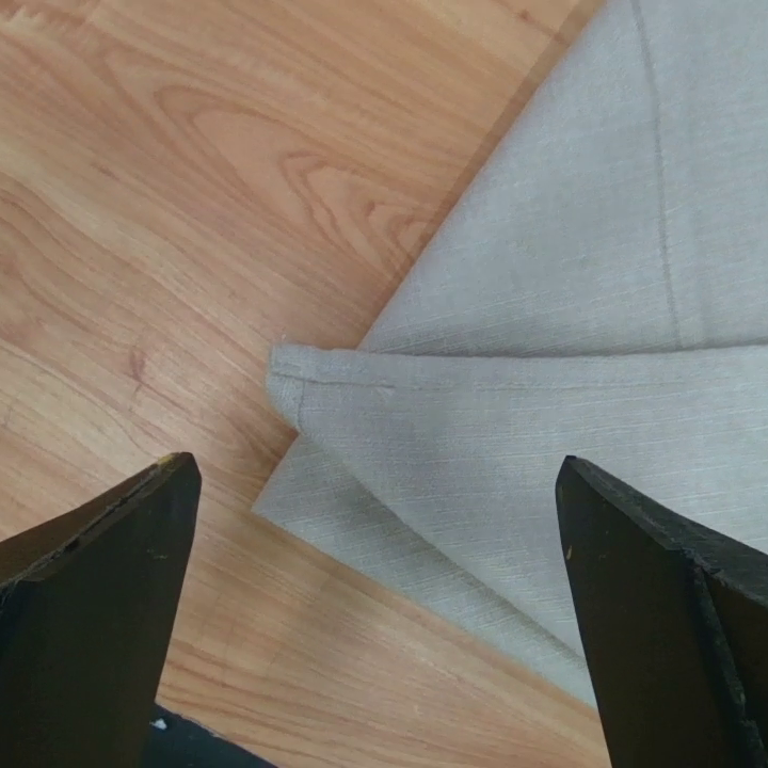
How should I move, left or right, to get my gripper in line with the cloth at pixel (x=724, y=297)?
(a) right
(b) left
(a)
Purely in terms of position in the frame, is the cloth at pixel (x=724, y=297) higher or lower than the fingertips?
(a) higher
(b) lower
(a)
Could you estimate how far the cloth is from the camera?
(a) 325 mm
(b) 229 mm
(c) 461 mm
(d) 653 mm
(b)
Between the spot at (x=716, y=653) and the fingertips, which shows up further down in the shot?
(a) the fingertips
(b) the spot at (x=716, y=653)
(b)
